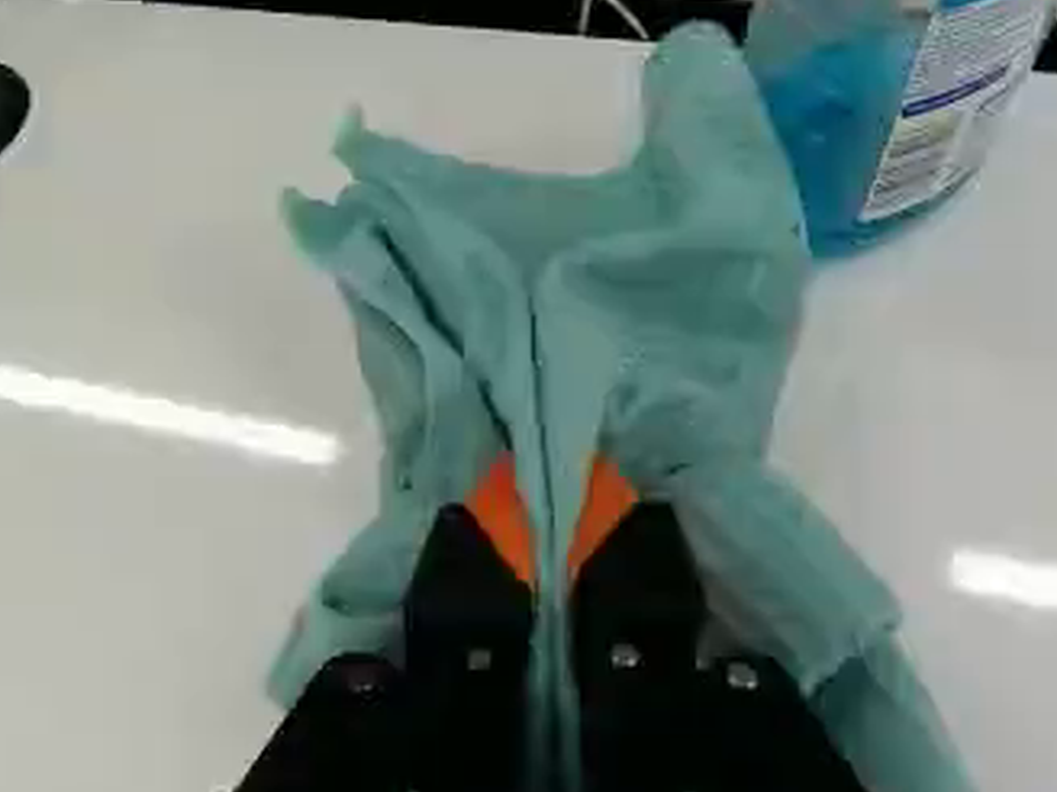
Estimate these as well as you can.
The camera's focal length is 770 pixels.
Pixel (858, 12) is 0.088 m above the table.
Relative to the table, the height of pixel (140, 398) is 0.000 m.
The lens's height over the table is 0.210 m.
